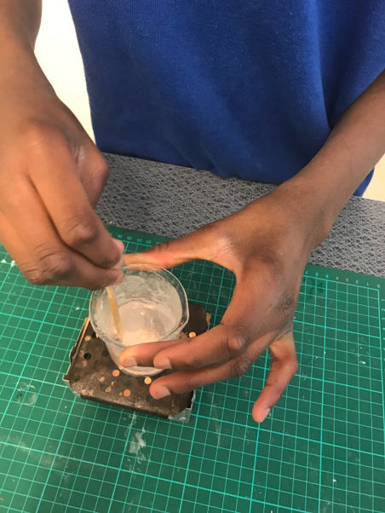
Can you estimate how wide the metal stand with holes @ (121, 384) actually is? Report lengths in inches. Round it.
=> 4 inches
How wide does the clear plastic cup @ (140, 312) measure? Report lengths in inches. Round it.
=> 3 inches
Estimate how far the clear plastic cup @ (140, 312) lies from the popsicle stick @ (115, 312) in the physical scene. Report lengths in inches. Round it.
=> 2 inches
How far does the camera sit from the popsicle stick @ (115, 312)? Report lengths in inches. Round it.
=> 13 inches
